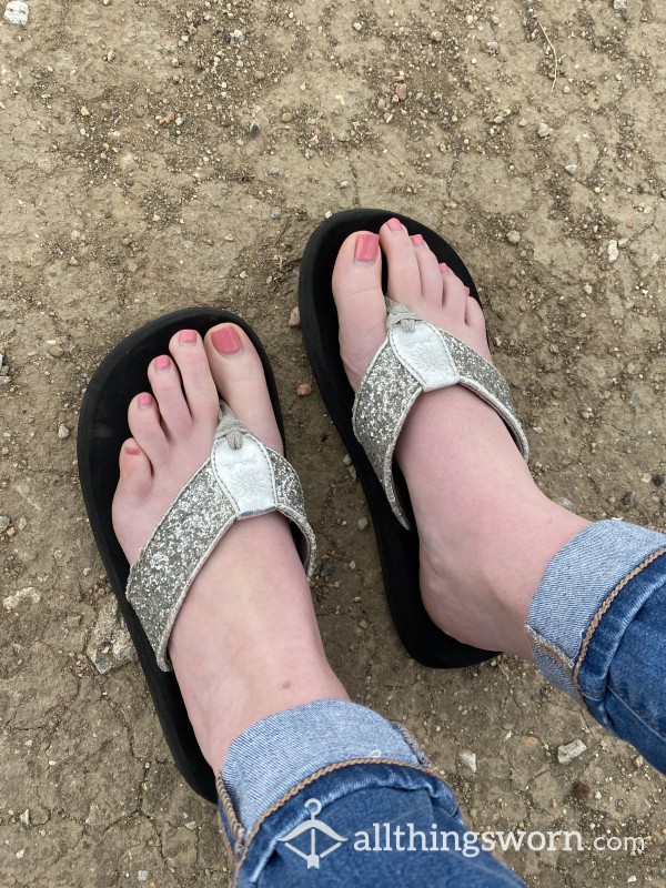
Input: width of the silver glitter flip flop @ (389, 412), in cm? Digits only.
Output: 9.6
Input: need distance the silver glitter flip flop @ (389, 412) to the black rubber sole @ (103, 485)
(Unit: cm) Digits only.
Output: 15.7
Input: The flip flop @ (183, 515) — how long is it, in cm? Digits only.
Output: 24.7
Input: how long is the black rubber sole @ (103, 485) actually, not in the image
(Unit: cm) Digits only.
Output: 24.7
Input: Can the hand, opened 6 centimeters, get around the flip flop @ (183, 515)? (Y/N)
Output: N
